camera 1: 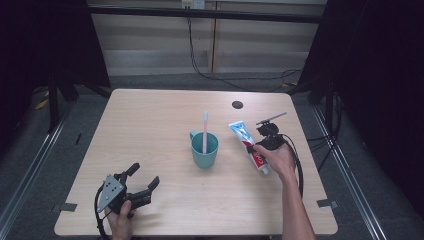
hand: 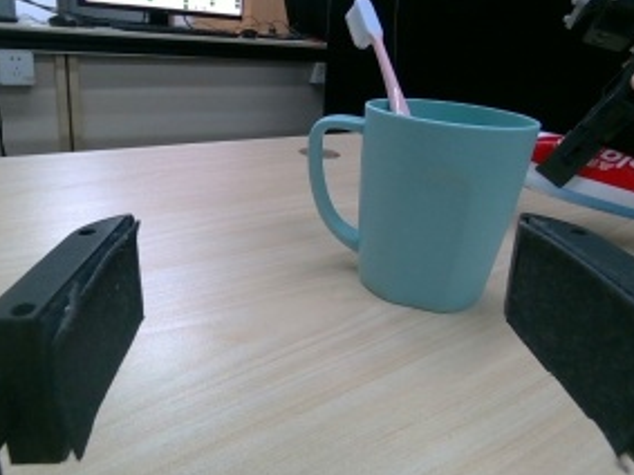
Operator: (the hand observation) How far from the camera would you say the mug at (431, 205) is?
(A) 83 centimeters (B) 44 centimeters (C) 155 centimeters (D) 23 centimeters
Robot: D
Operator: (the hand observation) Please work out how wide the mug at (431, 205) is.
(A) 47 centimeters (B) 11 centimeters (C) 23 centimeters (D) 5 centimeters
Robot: B
